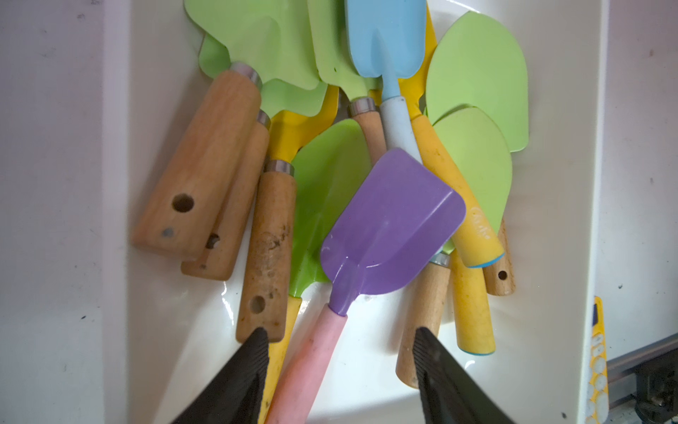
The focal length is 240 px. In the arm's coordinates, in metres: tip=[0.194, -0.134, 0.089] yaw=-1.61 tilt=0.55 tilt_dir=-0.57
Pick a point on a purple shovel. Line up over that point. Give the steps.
Purple shovel: at (393, 220)
Spot straight below the gripper: (310, 287)
Gap right in the image: about 0.041 m
Gap up in the image: about 0.045 m
Image right, in the arm's axes = (cos(yaw), sin(yaw)) = (cos(-1.61), sin(-1.61)) = (-0.039, -0.999)
Image up, in the arm's axes = (-sin(yaw), cos(yaw)) = (0.999, -0.039)
Move = gap right * image right + gap up * image up = 0.041 * (-0.039, -0.999) + 0.045 * (0.999, -0.039) = (0.043, -0.043) m
Target = tip + move = (0.194, -0.134) + (0.043, -0.043) = (0.237, -0.177) m
Distance to move = sqrt(0.043^2 + (-0.043)^2) = 0.061 m
Lined up already (within 0.02 m)? 0.061 >= 0.02, so no
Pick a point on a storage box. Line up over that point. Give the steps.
Storage box: at (551, 220)
Spot straight below the gripper: (310, 287)
Gap right in the image: about 0.162 m
Gap up in the image: about 0.041 m
Image right, in the arm's axes = (cos(yaw), sin(yaw)) = (cos(-1.61), sin(-1.61)) = (-0.039, -0.999)
Image up, in the arm's axes = (-sin(yaw), cos(yaw)) = (0.999, -0.039)
Move = gap right * image right + gap up * image up = 0.162 * (-0.039, -0.999) + 0.041 * (0.999, -0.039) = (0.035, -0.163) m
Target = tip + move = (0.194, -0.134) + (0.035, -0.163) = (0.229, -0.297) m
Distance to move = sqrt(0.035^2 + (-0.163)^2) = 0.167 m
Lined up already (within 0.02 m)? 0.167 >= 0.02, so no
